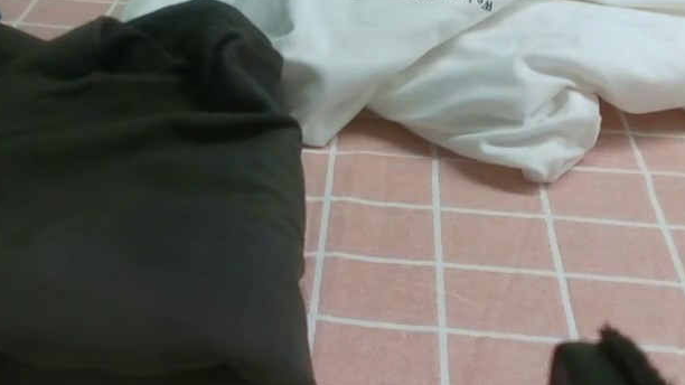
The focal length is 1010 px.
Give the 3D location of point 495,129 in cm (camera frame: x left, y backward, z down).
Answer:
(-7.0, -46.4, -2.9)

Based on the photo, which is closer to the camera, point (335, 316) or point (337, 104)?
point (335, 316)

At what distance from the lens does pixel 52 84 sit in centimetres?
44.7

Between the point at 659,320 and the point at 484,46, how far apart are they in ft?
0.513

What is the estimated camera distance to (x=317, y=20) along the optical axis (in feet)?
1.599

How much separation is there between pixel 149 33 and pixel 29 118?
0.245 ft

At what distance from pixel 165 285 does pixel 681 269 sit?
211mm

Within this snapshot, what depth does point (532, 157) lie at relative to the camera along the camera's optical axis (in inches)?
18.07

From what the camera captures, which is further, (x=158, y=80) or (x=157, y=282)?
(x=158, y=80)

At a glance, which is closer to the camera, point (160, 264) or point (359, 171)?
point (160, 264)

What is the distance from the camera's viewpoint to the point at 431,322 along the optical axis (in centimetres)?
38.3

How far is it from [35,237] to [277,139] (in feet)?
0.344

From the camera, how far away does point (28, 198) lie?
37.9 cm

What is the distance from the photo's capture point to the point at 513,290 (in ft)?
1.315

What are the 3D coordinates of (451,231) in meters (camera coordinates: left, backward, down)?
(-0.046, -0.432, 0.016)

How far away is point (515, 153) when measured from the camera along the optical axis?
0.460 m

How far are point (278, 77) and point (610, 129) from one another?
6.81 inches

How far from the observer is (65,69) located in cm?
45.7

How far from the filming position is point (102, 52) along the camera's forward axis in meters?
0.462

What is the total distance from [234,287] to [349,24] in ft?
0.617

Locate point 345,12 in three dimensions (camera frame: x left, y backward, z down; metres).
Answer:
(-0.001, -0.490, -0.088)
